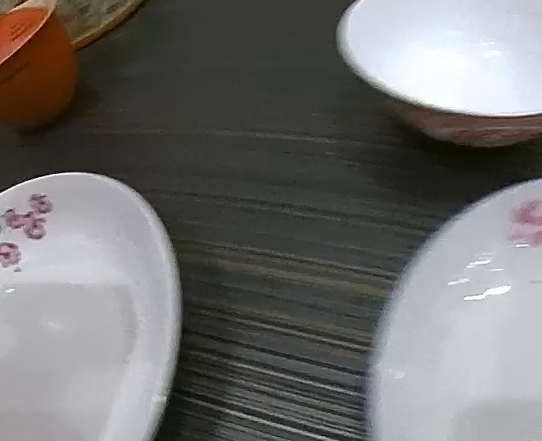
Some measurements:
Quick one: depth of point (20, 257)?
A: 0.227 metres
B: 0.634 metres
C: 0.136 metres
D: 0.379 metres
A
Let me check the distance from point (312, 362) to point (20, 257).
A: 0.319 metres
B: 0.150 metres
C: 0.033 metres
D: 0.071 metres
B
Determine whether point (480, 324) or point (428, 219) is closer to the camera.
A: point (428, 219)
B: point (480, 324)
B
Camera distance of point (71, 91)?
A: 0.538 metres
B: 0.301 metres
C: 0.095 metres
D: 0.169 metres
B
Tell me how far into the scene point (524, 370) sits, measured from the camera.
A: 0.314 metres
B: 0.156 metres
B
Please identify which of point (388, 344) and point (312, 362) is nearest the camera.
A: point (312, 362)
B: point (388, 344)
B
